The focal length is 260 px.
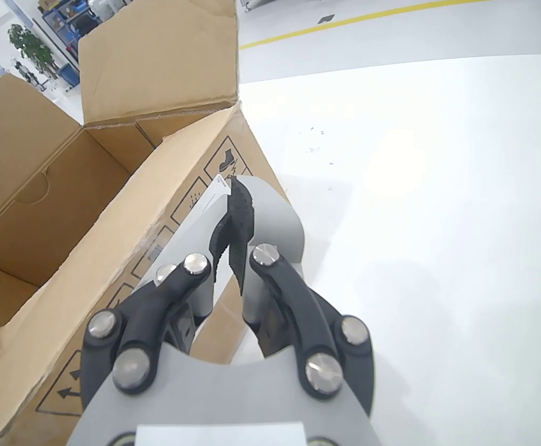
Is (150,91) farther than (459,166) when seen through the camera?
No

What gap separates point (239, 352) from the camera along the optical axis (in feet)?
0.804

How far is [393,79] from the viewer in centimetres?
37.5

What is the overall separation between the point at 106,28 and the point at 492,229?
452 mm

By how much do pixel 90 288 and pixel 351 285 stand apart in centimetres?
20.8

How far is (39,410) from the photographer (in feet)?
0.366

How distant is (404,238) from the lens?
253 mm

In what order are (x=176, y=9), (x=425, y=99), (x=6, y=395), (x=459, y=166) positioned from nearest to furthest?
(x=6, y=395)
(x=176, y=9)
(x=459, y=166)
(x=425, y=99)

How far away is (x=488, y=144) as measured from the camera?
10.69 inches

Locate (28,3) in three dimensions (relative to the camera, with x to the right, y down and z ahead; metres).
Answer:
(-4.508, -4.128, 3.528)

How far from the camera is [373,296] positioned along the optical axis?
237 millimetres

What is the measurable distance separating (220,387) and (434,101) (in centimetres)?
39.2

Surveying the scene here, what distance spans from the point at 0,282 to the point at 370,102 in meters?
0.537

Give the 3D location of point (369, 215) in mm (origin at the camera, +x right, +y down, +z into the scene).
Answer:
(98, -7, 277)

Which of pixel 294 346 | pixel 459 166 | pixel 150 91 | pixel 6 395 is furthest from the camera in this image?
pixel 459 166

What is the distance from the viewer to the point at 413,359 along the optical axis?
205 mm

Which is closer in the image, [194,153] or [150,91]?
[194,153]

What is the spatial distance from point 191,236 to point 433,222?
0.236 meters

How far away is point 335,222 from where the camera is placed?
28.6 centimetres

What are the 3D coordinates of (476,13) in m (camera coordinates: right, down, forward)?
(1.180, -1.171, 1.384)

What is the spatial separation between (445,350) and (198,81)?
10.87 inches

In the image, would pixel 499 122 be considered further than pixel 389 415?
Yes

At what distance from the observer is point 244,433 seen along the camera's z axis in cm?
5.1
